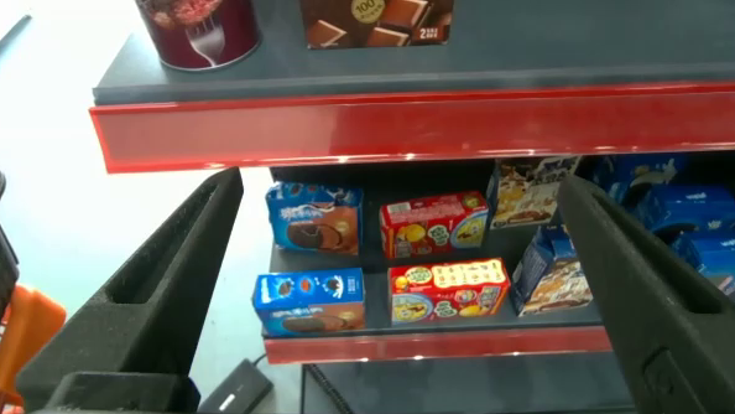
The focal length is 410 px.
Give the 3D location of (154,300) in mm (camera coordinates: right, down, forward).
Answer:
(-43, 19, 82)

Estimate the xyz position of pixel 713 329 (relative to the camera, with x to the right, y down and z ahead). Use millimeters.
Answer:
(65, 23, 76)

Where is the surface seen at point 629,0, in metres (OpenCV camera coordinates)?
(0.189, -0.149, 0.291)

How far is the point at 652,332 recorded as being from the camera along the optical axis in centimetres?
8.5

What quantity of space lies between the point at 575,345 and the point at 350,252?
0.352 metres

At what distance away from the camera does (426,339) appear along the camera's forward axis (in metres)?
0.562

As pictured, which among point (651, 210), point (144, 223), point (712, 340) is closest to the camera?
point (712, 340)

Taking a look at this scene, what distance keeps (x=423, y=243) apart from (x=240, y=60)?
16.21 inches

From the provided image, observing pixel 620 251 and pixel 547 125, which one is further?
pixel 547 125

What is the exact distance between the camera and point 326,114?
0.241m

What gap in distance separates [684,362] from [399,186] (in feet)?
1.883

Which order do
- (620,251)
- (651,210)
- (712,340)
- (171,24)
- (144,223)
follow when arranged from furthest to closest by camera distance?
(144,223) → (651,210) → (171,24) → (620,251) → (712,340)

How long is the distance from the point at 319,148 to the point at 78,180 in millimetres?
1612

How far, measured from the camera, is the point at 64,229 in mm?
1360

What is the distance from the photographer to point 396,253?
0.612m

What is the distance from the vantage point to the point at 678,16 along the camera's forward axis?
0.899 feet

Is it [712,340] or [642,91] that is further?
[642,91]

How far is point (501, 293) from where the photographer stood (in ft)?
1.715

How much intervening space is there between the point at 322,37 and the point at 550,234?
13.90 inches

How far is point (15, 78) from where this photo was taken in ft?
5.979

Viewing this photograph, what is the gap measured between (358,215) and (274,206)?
12.4cm

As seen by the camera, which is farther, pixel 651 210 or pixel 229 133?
pixel 651 210

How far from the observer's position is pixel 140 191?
4.772 feet
